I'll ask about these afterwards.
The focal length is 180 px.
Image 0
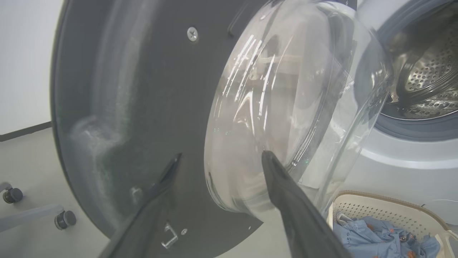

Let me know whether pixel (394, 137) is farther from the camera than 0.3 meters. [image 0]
Yes.
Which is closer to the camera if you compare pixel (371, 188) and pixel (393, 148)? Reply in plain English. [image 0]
Between pixel (371, 188) and pixel (393, 148), the one that comes first in depth is pixel (393, 148).
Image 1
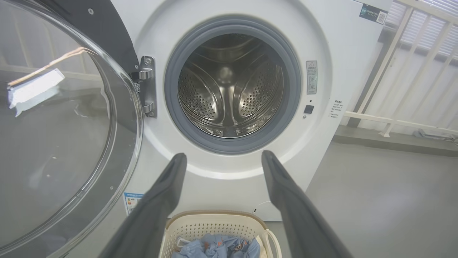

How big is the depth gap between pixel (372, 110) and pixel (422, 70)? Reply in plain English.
The difference in camera distance, pixel (372, 110) minus pixel (422, 70), is 0.225 meters.
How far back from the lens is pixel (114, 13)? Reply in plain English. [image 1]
In camera coordinates, pixel (114, 13) has a depth of 0.238 meters.
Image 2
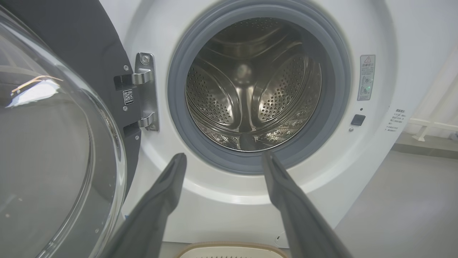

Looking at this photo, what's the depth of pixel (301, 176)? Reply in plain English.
The camera depth at pixel (301, 176) is 0.397 meters.
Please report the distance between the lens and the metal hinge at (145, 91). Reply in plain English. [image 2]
From where the picture was taken, the metal hinge at (145, 91) is about 0.284 meters away.
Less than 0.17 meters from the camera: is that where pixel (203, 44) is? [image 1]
No.
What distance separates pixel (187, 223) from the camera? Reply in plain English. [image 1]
Pixel (187, 223) has a depth from the camera of 0.487 meters.
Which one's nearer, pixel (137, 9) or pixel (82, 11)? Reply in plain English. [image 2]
Between pixel (137, 9) and pixel (82, 11), the one more in the foreground is pixel (82, 11).
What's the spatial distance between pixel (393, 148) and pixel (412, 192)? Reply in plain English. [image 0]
Measured point to point, pixel (393, 148) and pixel (412, 192) are 0.149 meters apart.
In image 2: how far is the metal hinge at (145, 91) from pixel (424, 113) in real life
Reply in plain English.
The real-world distance between pixel (424, 113) and the metal hinge at (145, 91) is approximately 1.588 meters.
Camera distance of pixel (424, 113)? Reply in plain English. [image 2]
Pixel (424, 113) appears at a camera distance of 1.064 meters.
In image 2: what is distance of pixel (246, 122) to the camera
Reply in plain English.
The camera sees pixel (246, 122) at a depth of 0.659 meters.
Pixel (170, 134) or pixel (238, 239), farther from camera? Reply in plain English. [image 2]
Between pixel (170, 134) and pixel (238, 239), the greater distance from the camera belongs to pixel (238, 239).
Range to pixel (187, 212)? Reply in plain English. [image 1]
In camera coordinates, pixel (187, 212) has a depth of 0.485 meters.
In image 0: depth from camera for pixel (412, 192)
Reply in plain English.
The z-distance from the camera to pixel (412, 192) is 0.444 meters.
